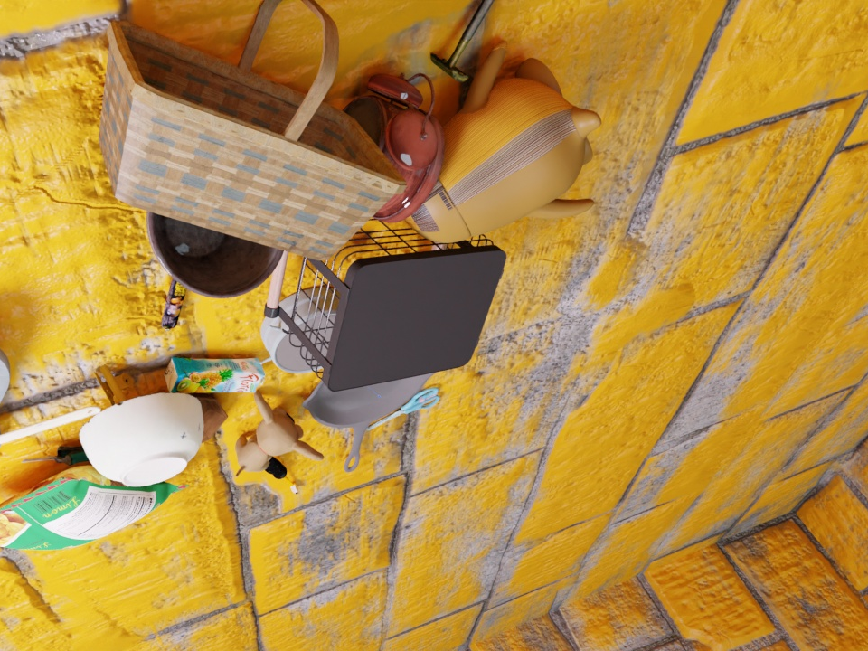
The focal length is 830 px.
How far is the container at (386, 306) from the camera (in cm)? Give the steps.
Opposite edges: (267, 315), (504, 268)
True size across the view ~ 27.7 cm
Apparent size = sqrt((504 - 267)**2 + (315 - 268)**2) = 242 px
Distance = focal length * true size / apparent size = 830 * 27.7 / 242 = 95.0 cm
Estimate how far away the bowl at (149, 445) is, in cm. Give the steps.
Opposite edges: (79, 439), (203, 440)
True size across the view ~ 15.3 cm
Apparent size = sqrt((203 - 79)**2 + (440 - 439)**2) = 124 px
Distance = focal length * true size / apparent size = 830 * 15.3 / 124 = 102.4 cm
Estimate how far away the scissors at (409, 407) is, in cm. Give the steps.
Opposite edges: (367, 428), (439, 400)
True size across the view ~ 12.6 cm
Apparent size = sqrt((439 - 367)**2 + (428 - 400)**2) = 77 px
Distance = focal length * true size / apparent size = 830 * 12.6 / 77 = 135.8 cm
